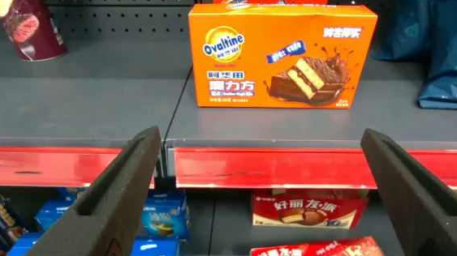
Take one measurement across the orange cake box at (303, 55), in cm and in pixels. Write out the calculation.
True size ≈ 17.6 cm
Endpoints: (193, 54), (365, 56)
Size in the image = √((365 - 193)² + (56 - 54)²) = 172 px
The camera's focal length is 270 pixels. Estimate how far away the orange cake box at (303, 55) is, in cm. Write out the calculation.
Distance = focal length · true size / size in the image = 270 · 17.6 / 172 = 27.6 cm
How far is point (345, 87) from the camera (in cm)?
29.8
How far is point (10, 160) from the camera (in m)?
0.260
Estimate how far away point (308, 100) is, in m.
0.306
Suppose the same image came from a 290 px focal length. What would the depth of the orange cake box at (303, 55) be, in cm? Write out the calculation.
Distance = focal length · true size / size in the image = 290 · 17.6 / 172 = 29.7 cm
